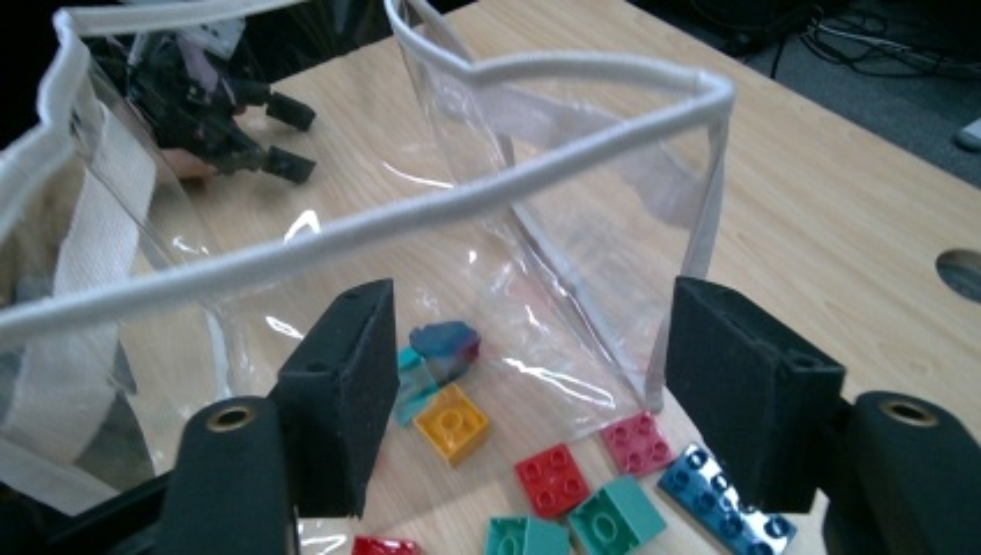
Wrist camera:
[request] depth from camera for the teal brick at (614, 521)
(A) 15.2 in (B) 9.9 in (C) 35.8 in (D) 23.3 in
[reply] B
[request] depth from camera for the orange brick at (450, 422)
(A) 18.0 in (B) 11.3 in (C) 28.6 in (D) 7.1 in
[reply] B
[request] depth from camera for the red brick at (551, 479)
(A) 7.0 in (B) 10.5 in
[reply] B
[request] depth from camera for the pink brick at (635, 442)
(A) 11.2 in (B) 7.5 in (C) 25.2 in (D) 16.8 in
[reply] A
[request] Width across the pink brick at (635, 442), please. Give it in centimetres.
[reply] 3.2 cm
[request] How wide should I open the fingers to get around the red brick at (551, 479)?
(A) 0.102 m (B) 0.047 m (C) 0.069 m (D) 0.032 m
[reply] D
